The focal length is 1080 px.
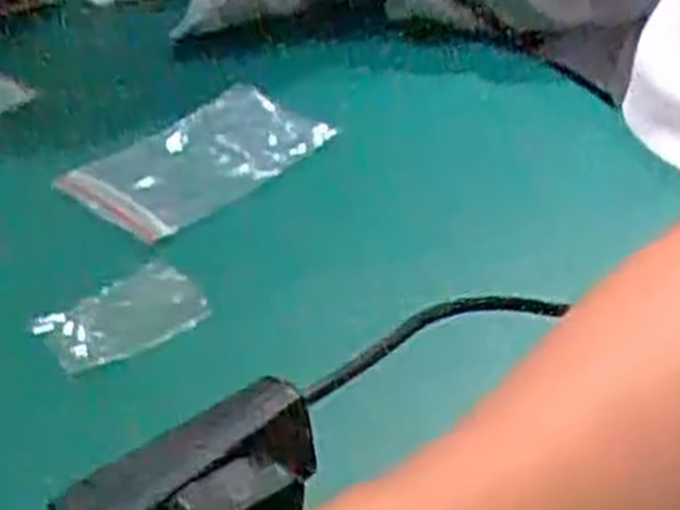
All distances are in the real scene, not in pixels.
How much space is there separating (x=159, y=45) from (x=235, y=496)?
0.463 metres

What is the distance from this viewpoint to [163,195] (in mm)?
488

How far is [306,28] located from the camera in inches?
25.57

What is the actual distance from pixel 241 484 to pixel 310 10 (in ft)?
1.470

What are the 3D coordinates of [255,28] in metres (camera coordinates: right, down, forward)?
(-0.052, -0.137, 0.658)

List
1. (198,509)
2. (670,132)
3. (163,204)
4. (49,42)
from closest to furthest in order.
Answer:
(198,509), (670,132), (163,204), (49,42)

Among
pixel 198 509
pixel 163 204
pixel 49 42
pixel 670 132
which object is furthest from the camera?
pixel 49 42

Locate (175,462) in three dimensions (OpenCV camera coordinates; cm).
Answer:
(-4.2, 5.4, 27.5)

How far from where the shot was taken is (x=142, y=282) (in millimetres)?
434

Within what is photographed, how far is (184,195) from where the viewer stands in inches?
19.16

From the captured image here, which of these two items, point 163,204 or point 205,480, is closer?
point 205,480

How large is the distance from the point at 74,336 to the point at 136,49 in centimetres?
31.4

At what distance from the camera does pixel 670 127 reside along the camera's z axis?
0.357 meters

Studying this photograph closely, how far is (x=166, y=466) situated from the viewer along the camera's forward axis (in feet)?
0.901

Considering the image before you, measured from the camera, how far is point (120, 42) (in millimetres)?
685

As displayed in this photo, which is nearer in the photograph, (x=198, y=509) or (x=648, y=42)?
(x=198, y=509)

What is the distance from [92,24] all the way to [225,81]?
0.295 ft

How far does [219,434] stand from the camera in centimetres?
27.8

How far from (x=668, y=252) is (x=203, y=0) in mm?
383

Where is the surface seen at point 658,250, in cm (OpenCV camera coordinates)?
(9.6, -0.1, 34.0)

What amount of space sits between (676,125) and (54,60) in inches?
18.00

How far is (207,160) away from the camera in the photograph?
0.510 metres
